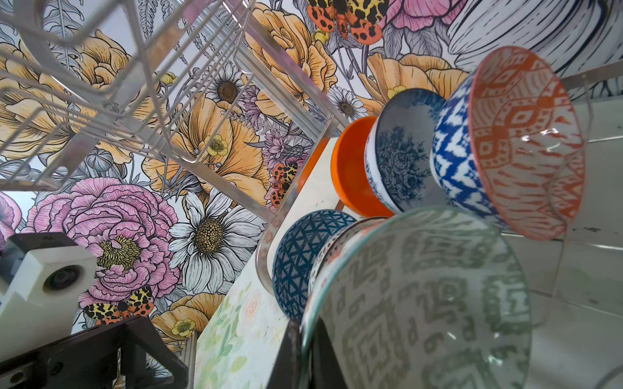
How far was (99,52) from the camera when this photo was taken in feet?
1.633

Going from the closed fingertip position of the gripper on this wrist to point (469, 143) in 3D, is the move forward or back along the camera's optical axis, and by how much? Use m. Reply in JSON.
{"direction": "forward", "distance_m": 0.025}

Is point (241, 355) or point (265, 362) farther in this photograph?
point (241, 355)

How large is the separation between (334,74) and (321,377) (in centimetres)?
50.4

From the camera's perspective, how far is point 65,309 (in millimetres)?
168

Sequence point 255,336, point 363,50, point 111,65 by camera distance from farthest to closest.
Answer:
1. point 111,65
2. point 255,336
3. point 363,50

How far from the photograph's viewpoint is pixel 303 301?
0.211 m

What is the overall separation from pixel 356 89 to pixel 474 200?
39.8 cm

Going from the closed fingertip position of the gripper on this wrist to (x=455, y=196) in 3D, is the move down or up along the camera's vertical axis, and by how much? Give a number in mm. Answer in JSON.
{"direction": "up", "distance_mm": 56}

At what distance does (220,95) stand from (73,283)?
22.33 inches

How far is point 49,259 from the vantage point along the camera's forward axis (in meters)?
0.147

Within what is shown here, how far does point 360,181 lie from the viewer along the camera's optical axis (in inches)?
9.62

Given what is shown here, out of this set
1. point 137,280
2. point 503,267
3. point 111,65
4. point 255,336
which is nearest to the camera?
point 503,267

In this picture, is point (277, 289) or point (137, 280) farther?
point (137, 280)

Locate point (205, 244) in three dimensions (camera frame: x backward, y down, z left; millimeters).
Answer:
(-671, 111, 306)

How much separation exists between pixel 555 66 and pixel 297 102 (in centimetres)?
54.9

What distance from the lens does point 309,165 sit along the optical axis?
0.279 m

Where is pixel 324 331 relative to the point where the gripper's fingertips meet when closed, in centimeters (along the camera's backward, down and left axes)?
(1.4, -0.7, -0.8)

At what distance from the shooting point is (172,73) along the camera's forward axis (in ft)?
1.830

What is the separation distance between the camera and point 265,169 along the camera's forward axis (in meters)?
0.700

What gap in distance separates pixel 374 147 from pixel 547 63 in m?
0.118

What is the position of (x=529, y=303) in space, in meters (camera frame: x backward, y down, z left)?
(-0.107, 0.045, -0.110)

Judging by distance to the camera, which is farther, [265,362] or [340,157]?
[265,362]

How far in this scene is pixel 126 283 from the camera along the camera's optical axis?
609mm

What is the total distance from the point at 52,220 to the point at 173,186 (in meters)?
0.268

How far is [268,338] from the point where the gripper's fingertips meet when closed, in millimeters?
358

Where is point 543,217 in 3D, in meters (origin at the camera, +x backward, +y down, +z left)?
(-0.151, 0.007, -0.166)
